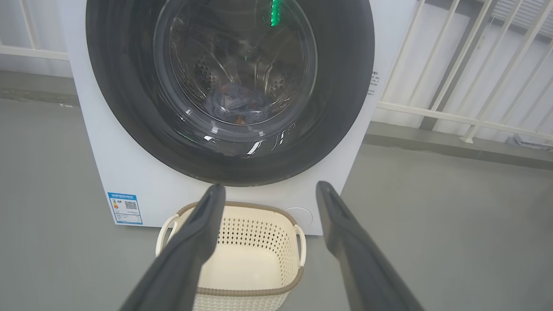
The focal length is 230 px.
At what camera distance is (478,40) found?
1.229 m

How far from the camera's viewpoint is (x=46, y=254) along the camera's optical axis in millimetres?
496

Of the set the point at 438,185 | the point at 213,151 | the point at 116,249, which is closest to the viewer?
the point at 213,151

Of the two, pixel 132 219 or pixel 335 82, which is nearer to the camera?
pixel 335 82

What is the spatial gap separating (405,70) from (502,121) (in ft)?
2.793

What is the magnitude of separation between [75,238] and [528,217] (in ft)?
5.464

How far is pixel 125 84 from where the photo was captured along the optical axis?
0.365 metres

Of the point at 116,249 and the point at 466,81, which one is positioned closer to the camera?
the point at 116,249

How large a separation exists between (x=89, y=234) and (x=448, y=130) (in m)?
2.015

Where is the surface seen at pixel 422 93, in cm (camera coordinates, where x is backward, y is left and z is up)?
(-138.0, -91.2, 38.7)

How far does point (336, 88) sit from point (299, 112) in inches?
3.50

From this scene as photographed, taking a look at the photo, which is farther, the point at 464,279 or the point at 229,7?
the point at 464,279

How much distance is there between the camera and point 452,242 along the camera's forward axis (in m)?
0.757

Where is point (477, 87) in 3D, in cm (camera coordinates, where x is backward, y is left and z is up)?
(-136.9, -126.5, 42.8)

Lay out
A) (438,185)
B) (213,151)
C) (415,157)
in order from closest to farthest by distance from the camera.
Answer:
(213,151) → (438,185) → (415,157)

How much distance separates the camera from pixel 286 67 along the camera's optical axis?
0.425 metres

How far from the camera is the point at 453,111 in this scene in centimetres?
147.7

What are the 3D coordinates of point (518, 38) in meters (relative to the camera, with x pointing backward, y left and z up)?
(-1.238, -1.439, 0.694)

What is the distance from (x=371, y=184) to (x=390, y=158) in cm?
35.0

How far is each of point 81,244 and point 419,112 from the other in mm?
1703

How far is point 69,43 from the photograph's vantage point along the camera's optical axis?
1.129 feet

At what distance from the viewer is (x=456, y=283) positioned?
2.019 feet

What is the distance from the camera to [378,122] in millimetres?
1540
